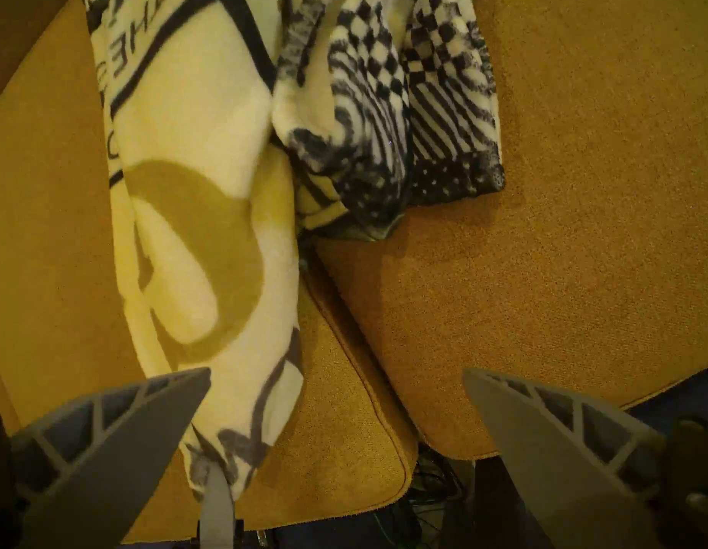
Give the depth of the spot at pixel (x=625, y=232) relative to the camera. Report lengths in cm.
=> 23 cm
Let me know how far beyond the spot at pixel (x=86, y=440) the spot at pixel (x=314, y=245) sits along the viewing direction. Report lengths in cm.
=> 25 cm
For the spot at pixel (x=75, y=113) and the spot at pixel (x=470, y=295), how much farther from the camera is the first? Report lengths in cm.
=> 8 cm
